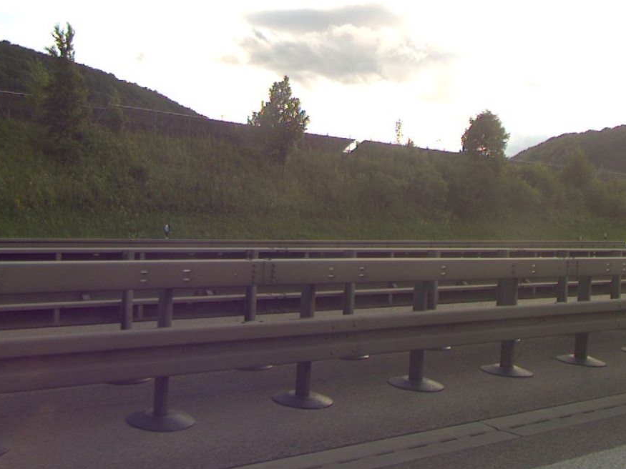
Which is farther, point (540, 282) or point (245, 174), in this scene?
point (245, 174)

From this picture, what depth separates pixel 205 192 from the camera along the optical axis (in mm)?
35995

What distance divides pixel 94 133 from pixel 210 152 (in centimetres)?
717

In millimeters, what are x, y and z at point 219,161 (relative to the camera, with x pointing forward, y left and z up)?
(40103, 5445, 4020)

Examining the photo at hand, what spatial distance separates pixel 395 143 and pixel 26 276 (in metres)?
50.7

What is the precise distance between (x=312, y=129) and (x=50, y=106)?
78.6ft

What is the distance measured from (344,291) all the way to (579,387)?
242 centimetres

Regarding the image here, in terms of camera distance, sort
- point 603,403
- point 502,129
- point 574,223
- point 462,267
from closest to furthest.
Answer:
point 603,403 → point 462,267 → point 502,129 → point 574,223

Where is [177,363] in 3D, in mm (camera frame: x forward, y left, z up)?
(4624, 909, -826)

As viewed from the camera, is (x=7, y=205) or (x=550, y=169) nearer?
(x=7, y=205)

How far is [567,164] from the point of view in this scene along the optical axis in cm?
7394

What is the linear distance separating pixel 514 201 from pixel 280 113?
85.0 feet

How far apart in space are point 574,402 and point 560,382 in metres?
0.61

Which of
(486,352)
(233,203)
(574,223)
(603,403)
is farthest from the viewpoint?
(574,223)

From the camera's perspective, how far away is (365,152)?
51513 mm

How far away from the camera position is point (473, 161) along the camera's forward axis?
186 ft

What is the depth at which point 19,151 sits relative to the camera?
31.2m

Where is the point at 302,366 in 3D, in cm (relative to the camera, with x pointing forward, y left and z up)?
(677, 11, -120)

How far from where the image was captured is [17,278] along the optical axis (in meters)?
4.13

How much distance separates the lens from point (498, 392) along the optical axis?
6.41 metres

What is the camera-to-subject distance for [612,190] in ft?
245

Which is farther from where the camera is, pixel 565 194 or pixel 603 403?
pixel 565 194

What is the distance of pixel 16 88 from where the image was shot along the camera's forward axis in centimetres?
3557
